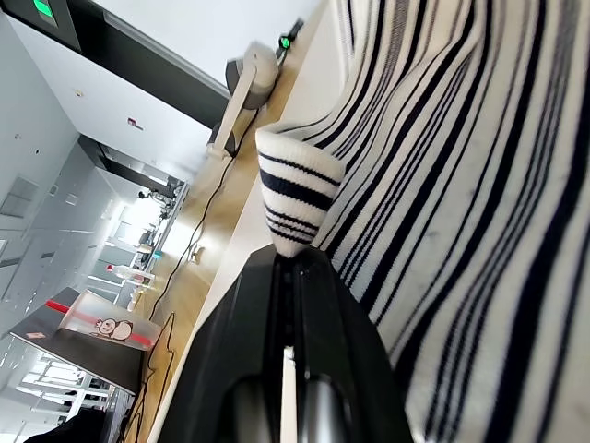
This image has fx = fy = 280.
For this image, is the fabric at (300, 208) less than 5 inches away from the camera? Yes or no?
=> Yes.
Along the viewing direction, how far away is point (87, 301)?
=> 21.9 inches.
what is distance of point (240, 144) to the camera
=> 27.9 inches.
